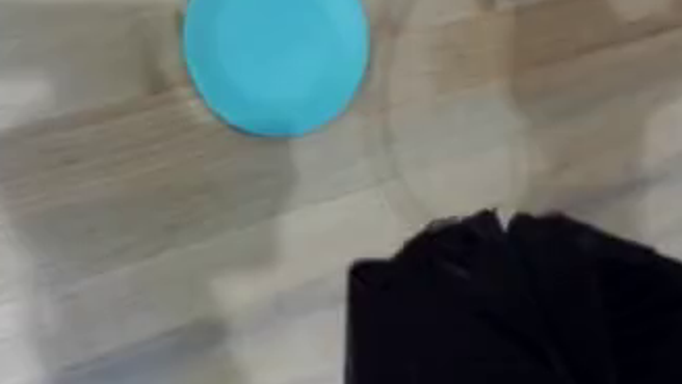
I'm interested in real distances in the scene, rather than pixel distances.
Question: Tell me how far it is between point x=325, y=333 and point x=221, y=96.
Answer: 16.6 cm.

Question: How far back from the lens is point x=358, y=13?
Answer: 46.5 cm.

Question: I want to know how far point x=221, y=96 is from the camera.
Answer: 44.1 cm.

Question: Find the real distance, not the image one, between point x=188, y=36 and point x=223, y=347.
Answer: 18.9 cm.

